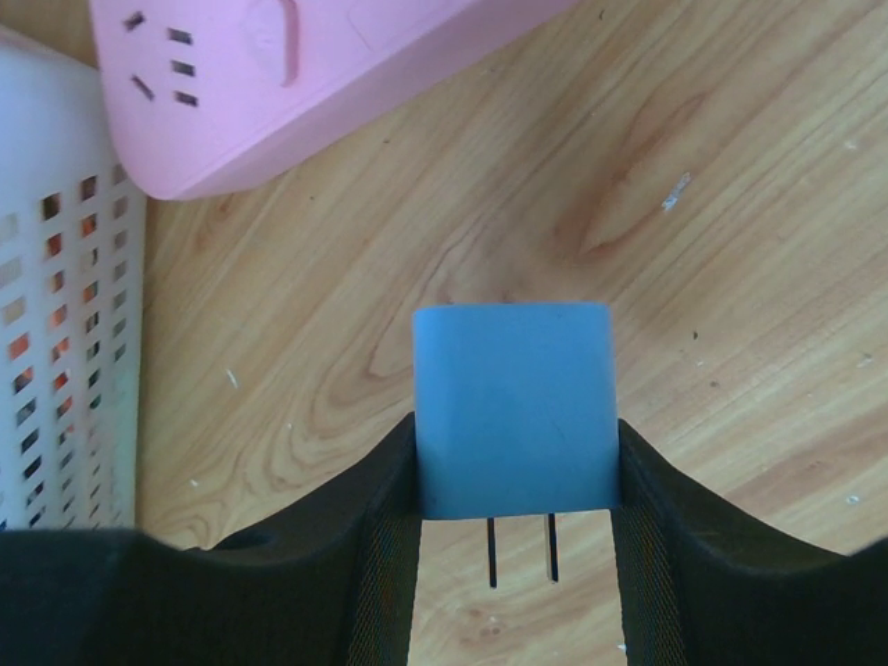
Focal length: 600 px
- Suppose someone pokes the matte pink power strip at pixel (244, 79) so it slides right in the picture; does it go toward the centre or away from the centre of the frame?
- toward the centre
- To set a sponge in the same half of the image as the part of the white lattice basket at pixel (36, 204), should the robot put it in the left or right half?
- left
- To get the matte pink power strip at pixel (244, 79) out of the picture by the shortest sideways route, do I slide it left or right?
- left
